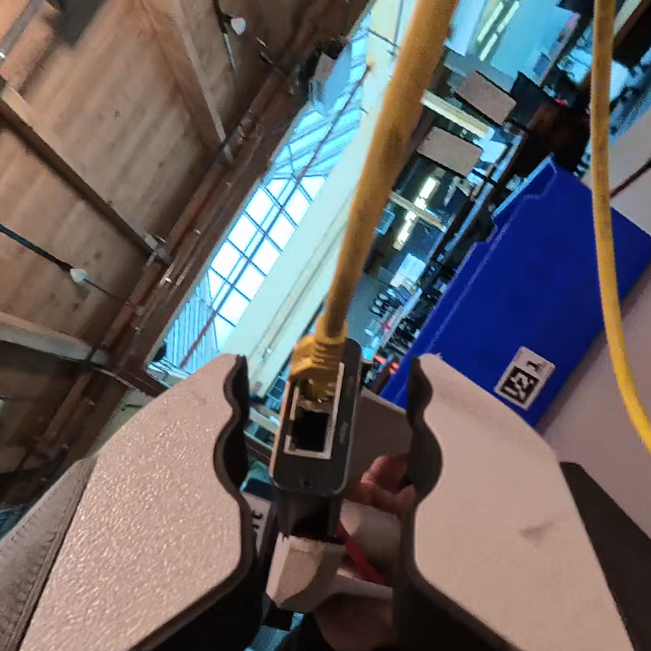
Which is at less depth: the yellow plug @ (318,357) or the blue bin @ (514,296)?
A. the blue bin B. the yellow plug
B.
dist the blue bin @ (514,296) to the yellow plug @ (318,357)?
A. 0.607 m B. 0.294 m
B.
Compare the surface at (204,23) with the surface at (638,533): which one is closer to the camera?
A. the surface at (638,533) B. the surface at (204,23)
A.
